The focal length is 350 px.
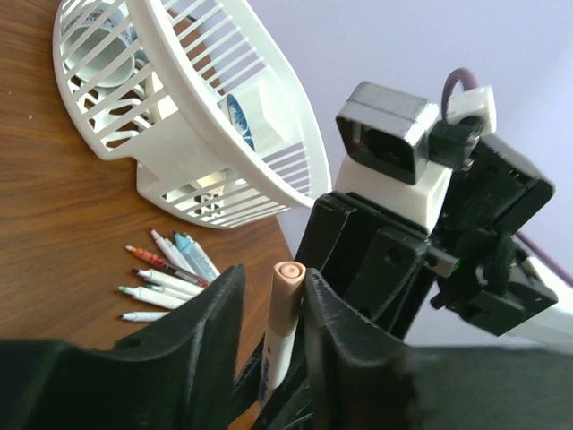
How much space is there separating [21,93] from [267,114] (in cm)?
35.8

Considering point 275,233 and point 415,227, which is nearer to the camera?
point 415,227

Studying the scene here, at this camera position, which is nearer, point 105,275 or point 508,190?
point 508,190

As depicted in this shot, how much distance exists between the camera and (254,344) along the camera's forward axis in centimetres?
50.1

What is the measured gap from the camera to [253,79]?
62.0cm

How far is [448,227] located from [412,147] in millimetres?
104

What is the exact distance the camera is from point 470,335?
68.4 cm

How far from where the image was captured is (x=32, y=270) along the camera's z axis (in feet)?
0.89

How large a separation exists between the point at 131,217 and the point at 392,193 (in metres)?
0.30

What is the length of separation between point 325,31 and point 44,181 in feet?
2.00

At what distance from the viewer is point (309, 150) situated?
0.62 meters

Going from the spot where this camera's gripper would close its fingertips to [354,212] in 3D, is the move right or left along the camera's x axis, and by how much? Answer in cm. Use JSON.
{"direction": "right", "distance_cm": 4.1}

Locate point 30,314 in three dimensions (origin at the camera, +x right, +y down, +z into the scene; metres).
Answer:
(-0.197, 0.073, 0.260)

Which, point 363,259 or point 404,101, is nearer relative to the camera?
point 404,101

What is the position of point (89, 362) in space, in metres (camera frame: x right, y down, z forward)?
(-0.022, 0.016, 0.037)

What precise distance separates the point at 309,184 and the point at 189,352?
513 mm

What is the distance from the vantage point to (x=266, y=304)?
1.872 feet

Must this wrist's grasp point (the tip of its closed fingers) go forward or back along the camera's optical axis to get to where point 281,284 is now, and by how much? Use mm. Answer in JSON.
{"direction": "back", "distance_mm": 20}

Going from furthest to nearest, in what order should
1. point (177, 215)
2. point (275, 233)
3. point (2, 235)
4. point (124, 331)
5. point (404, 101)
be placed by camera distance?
point (275, 233), point (177, 215), point (124, 331), point (2, 235), point (404, 101)

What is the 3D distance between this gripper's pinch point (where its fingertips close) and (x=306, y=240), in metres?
0.04

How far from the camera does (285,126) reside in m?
0.65

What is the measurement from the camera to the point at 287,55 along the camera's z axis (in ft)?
2.46

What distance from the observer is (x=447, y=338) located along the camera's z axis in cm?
70.2

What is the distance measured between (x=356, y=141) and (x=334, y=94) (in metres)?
0.60

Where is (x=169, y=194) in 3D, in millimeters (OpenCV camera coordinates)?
(-150, -28, 427)

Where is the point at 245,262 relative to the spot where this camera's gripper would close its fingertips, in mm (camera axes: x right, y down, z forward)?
(-66, 46, 412)

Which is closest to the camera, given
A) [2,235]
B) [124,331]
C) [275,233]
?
[2,235]
